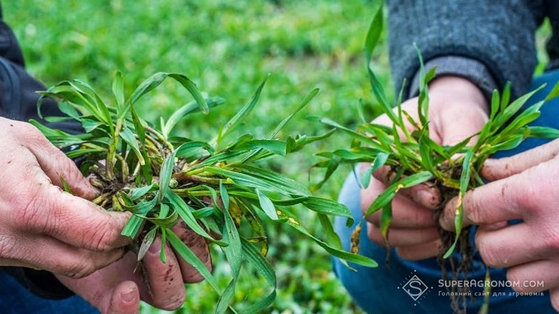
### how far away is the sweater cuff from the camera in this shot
108.3 centimeters.

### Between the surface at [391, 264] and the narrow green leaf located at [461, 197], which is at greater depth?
The surface at [391, 264].

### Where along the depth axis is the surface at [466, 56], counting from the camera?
110.0 centimeters.

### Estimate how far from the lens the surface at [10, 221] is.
78.9 centimeters.

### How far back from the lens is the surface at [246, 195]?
86.0 centimeters.

